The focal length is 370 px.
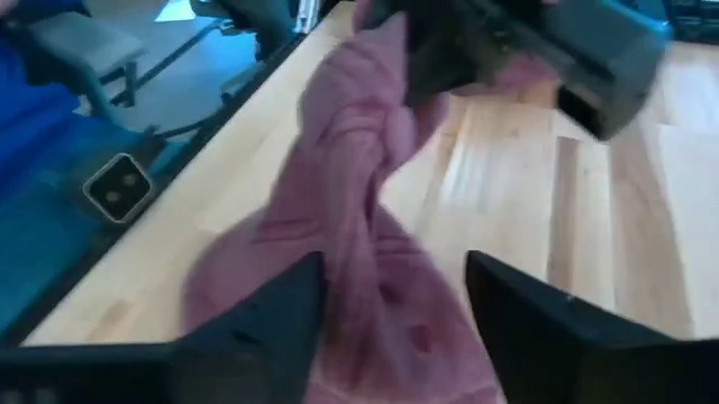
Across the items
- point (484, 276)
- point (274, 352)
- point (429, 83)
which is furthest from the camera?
point (429, 83)

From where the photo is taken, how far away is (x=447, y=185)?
30.9cm

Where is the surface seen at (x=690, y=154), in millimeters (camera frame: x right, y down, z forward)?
(289, -42, 321)

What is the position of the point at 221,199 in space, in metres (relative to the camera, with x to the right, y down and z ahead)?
(-0.123, -0.002, 0.310)

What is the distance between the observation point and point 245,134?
36.1 cm

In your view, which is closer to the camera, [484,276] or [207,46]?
[484,276]

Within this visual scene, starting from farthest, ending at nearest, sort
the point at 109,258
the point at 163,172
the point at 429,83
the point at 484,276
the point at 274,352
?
the point at 163,172 > the point at 109,258 > the point at 429,83 > the point at 484,276 > the point at 274,352

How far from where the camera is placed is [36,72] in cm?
66.8

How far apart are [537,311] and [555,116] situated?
0.348 meters

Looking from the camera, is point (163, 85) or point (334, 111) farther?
point (163, 85)

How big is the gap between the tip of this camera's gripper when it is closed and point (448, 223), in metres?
0.184

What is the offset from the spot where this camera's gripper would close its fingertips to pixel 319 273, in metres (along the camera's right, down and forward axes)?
(-0.023, 0.000, -0.015)

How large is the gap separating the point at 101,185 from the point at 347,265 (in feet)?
0.815

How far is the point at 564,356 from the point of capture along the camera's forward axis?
2.43 inches

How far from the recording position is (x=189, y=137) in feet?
1.164

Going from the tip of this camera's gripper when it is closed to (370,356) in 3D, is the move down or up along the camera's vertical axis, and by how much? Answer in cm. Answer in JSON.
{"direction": "down", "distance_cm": 2.5}

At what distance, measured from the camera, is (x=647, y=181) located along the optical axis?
0.304m

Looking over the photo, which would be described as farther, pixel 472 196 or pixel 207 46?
pixel 207 46

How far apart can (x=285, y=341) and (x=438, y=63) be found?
13.8cm

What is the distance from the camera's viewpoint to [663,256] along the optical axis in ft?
0.851

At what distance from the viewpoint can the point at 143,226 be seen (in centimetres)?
29.5

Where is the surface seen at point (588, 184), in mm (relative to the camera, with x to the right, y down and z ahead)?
(187, -15, 304)

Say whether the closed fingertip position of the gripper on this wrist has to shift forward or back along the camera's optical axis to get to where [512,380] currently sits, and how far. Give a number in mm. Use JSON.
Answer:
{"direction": "back", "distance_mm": 30}

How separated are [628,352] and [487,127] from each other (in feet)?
1.079

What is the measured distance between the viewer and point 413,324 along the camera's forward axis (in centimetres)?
11.6

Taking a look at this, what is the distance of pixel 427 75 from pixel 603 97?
0.074 m

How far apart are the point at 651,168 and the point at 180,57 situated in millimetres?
2349
